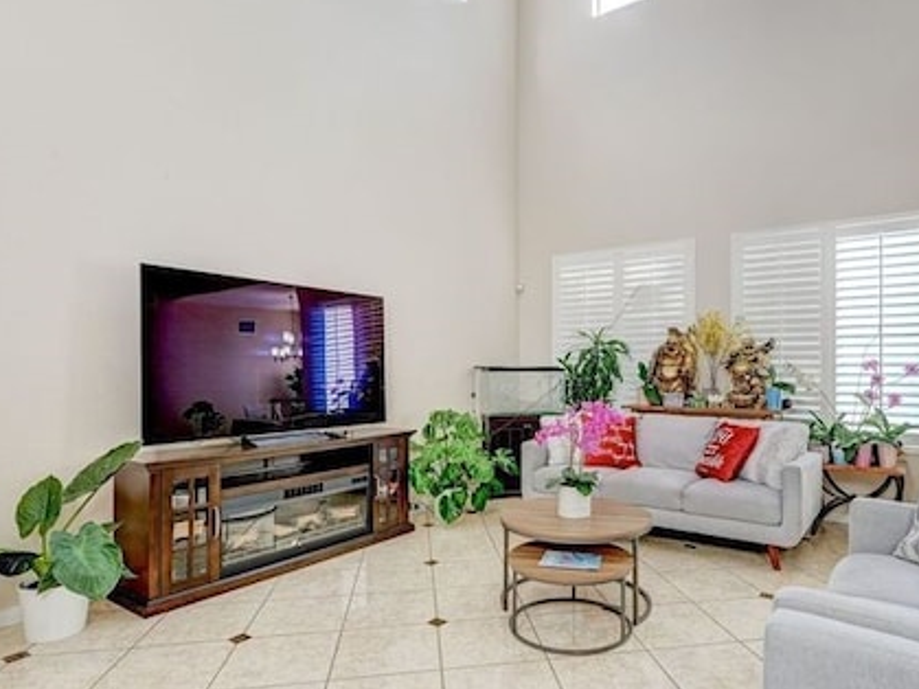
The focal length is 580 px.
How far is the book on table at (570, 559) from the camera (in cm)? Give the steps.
Edges: (540, 558), (602, 562)
Real size ≈ 27.8 cm
Size in the image = √((602 − 540)² + (562 − 558)²) = 62 px
Distance = focal length × real size / size in the image = 580 × 27.8 / 62 = 260.1 cm
